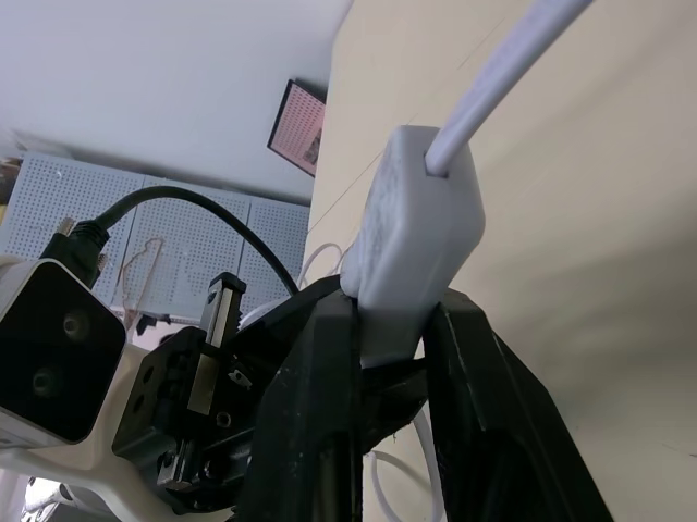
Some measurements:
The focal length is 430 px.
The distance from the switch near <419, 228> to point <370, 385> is 5 cm.
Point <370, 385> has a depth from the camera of 10 cm.
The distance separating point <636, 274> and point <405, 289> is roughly 11 cm.
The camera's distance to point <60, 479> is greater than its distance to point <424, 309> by 4 cm.
